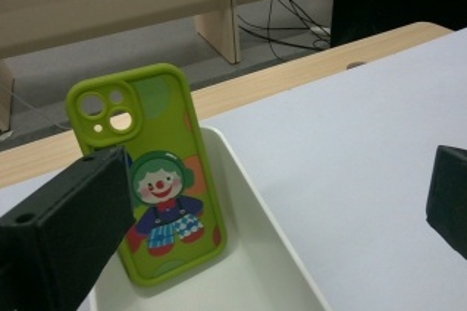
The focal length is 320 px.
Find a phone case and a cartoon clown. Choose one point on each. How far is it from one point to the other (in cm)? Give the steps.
Phone case: at (175, 239), depth ≈ 23.3 cm
Cartoon clown: at (168, 220), depth ≈ 22.8 cm
Difference across the image ≈ 1.6 cm
Depth difference = 23.3 - 22.8 = 0.5 cm
Distance = √(difference across the image² + depth difference²) = √(1.6² + 0.5²) = 1.7 cm
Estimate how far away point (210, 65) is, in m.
1.856
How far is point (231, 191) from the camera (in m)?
0.244
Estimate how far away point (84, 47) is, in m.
2.094
